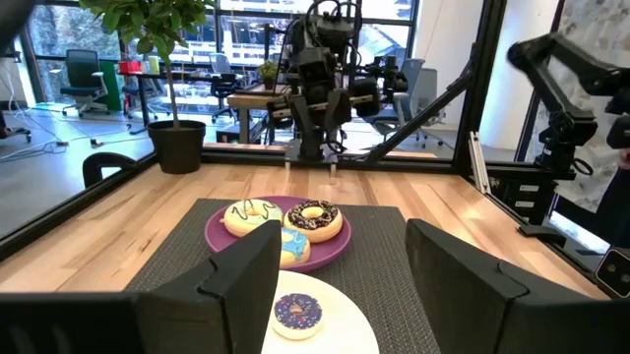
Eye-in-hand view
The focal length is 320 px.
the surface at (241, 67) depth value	146.6 inches
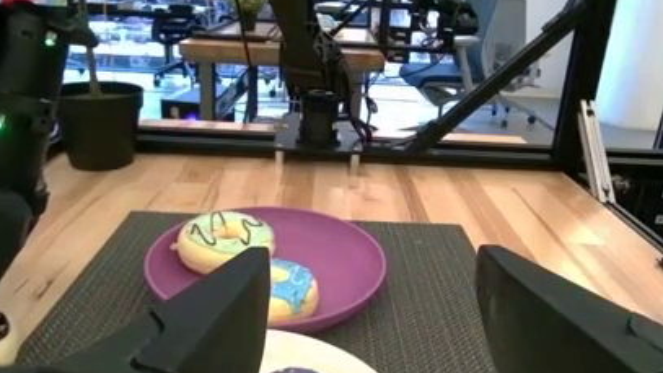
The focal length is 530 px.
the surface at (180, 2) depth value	140.8 inches
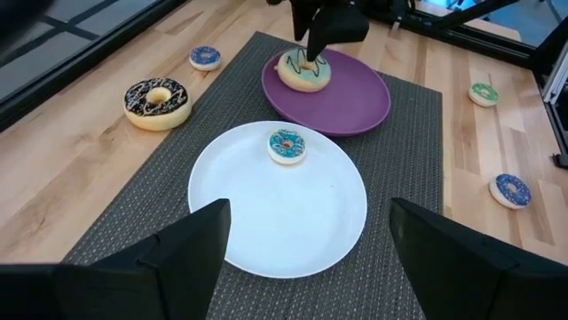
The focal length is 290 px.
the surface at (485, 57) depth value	24.6 inches
